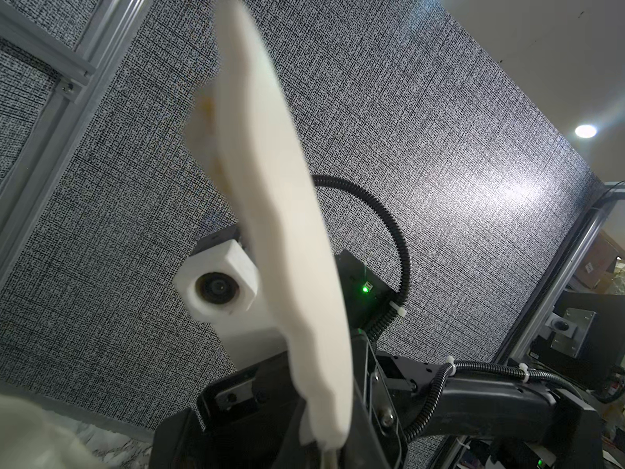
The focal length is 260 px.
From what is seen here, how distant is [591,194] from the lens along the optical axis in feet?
2.053

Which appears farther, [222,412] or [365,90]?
[365,90]

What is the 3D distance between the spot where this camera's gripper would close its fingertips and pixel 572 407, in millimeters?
266

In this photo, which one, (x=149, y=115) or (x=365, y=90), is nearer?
(x=149, y=115)

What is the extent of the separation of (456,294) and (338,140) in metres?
0.429

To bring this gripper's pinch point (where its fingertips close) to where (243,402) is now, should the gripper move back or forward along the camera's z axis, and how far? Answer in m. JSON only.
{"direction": "forward", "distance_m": 0.058}

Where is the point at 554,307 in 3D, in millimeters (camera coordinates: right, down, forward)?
(656, 185, 662)

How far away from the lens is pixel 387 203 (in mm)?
539

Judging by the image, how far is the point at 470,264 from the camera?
1.951 feet

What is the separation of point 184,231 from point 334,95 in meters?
0.367

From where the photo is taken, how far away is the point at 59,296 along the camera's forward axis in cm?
48.1

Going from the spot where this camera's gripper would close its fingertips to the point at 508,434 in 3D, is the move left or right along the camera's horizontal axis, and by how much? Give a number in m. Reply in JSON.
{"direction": "right", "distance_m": 0.170}

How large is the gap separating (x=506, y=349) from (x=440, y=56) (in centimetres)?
67.3

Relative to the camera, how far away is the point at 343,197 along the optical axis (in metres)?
0.524

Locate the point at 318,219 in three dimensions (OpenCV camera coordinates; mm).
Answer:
(2, -3, 62)

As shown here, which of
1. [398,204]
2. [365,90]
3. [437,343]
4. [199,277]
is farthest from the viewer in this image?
[437,343]

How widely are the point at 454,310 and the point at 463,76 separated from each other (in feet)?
1.590

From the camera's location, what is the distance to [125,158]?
0.468m

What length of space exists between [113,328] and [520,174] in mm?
903

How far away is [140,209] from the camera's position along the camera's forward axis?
481 millimetres

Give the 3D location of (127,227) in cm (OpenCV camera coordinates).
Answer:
(-32.4, -1.1, 48.2)

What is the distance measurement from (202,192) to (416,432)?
462 mm

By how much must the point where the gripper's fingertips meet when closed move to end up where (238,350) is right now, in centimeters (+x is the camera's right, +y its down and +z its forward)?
(-4.9, 1.2, 6.6)

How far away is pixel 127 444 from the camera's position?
44.6 cm

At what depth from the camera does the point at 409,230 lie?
55.7cm

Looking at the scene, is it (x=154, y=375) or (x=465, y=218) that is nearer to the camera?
(x=154, y=375)

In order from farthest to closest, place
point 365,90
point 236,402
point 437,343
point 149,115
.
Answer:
point 437,343
point 365,90
point 149,115
point 236,402
